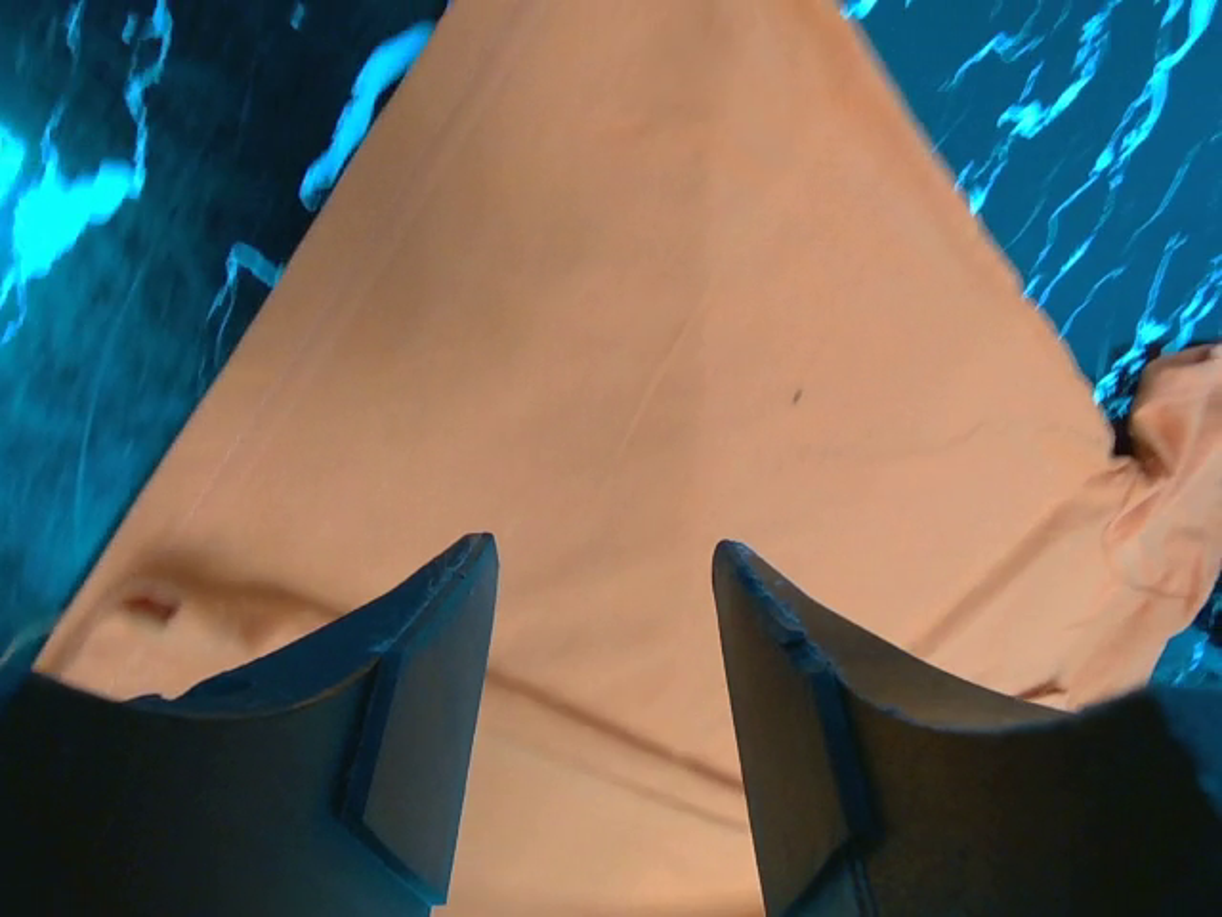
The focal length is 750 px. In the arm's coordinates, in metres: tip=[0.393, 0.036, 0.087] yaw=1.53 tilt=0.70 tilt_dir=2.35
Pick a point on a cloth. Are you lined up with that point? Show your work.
Cloth: at (642, 291)
Going straight down, the gripper lands at: (474, 447)
Gap right in the picture ≈ 0.053 m
Gap up in the picture ≈ 0.040 m
Picture right, in the arm's axes = (cos(yaw), sin(yaw)) = (cos(1.53), sin(1.53)) = (0.041, 0.999)
Picture up, in the arm's axes = (-sin(yaw), cos(yaw)) = (-0.999, 0.041)
Move = gap right × picture right + gap up × picture up = 0.053 × (0.041, 0.999) + 0.040 × (-0.999, 0.041) = (-0.038, 0.055) m
Goal = tip + move = (0.393, 0.036) + (-0.038, 0.055) = (0.355, 0.091) m
Length of the move = √((-0.038)² + 0.055²) = 0.067 m
Lined up (within 0.02 m)? 0.067 ≥ 0.02, so no
